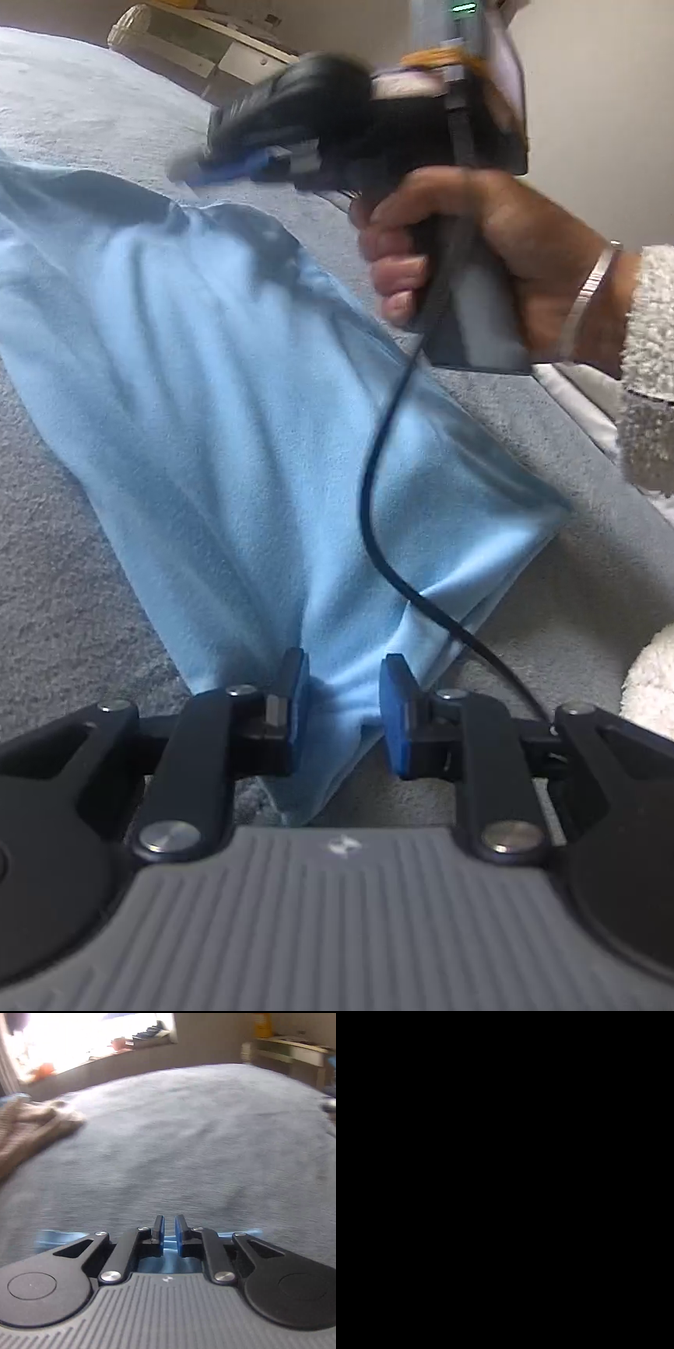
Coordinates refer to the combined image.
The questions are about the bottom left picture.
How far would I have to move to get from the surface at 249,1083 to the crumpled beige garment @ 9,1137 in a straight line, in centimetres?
79.4
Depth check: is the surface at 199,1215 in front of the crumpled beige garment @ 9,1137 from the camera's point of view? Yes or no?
yes
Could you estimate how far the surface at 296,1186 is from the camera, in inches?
8.9
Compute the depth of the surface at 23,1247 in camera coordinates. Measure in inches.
8.1
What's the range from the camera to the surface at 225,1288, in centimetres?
5.2
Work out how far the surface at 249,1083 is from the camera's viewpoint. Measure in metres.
0.596
